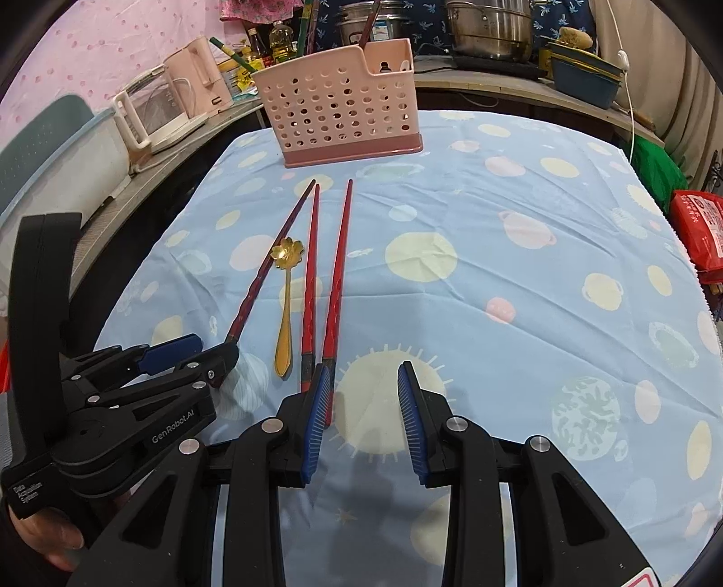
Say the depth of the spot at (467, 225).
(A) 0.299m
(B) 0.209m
(B) 0.209m
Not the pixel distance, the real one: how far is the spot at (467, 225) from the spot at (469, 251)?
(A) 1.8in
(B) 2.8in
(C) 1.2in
(C) 1.2in
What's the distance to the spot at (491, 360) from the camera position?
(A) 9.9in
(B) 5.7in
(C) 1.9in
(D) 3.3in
(B) 5.7in
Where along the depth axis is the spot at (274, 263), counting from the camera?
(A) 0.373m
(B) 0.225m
(B) 0.225m
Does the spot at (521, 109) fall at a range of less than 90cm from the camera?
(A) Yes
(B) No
(A) Yes
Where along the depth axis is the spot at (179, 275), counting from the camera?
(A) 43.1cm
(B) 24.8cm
(B) 24.8cm
